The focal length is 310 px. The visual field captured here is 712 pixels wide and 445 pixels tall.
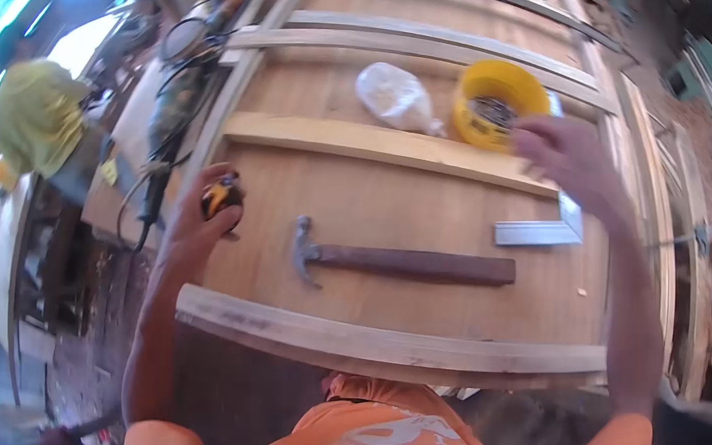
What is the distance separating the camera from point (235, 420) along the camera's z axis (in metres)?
1.452

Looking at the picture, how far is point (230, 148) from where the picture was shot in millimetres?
503

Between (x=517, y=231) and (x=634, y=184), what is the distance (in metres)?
0.320

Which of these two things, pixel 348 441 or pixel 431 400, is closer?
pixel 348 441

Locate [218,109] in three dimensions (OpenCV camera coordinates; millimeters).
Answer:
(-247, -197, 479)

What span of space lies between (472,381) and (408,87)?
0.471m

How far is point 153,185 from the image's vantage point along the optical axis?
0.543 meters

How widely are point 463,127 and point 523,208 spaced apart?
17.2 centimetres

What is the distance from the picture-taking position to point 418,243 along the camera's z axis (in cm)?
44.6

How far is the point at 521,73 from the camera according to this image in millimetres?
426

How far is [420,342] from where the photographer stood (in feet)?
1.240

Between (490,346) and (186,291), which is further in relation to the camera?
(186,291)

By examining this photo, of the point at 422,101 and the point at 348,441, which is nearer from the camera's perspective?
the point at 348,441

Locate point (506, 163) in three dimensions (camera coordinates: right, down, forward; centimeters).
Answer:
(24.7, -9.8, 45.5)

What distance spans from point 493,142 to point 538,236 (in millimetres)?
169

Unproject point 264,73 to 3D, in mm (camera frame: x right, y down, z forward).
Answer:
(-194, -304, 558)

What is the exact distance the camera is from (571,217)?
16.36 inches

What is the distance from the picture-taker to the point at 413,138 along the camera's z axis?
0.460 m

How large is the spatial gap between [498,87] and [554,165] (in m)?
0.344

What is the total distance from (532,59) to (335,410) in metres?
0.752

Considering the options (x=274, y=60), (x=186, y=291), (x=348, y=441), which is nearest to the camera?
(x=348, y=441)

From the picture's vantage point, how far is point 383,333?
380mm

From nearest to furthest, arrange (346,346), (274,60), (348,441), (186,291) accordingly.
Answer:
(348,441) < (346,346) < (186,291) < (274,60)
